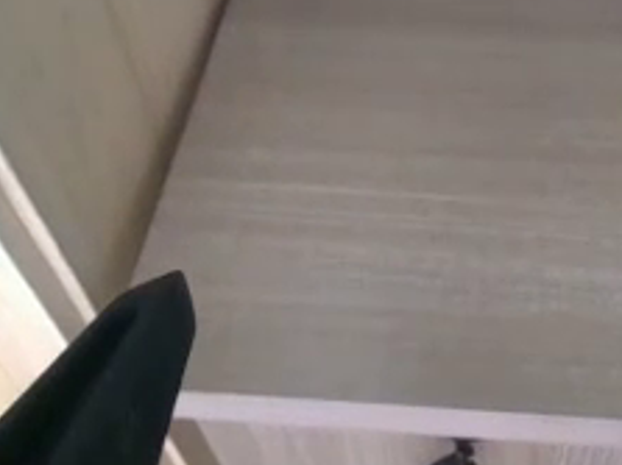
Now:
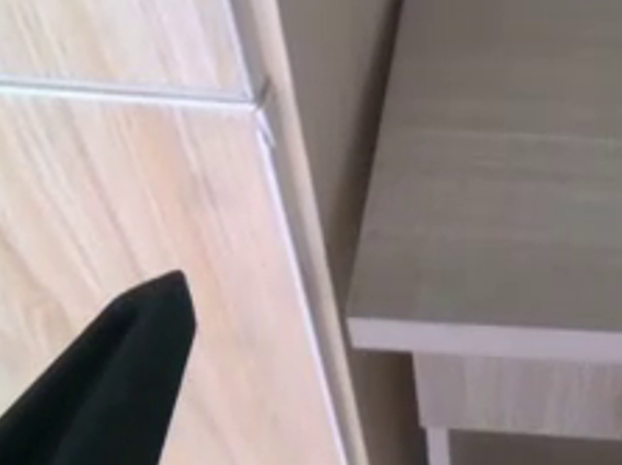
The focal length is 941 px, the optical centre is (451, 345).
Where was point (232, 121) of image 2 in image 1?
out of view
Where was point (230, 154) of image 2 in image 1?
out of view
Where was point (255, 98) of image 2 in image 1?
out of view
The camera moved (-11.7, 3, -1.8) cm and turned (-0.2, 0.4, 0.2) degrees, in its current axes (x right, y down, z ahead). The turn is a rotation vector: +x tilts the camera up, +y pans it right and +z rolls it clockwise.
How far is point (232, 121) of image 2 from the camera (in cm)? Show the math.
In image 1: out of view, so can't triangulate
Depth by eye ≈ 39.2 cm
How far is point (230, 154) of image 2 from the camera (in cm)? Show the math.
In image 1: out of view, so can't triangulate
Depth by eye ≈ 41.0 cm
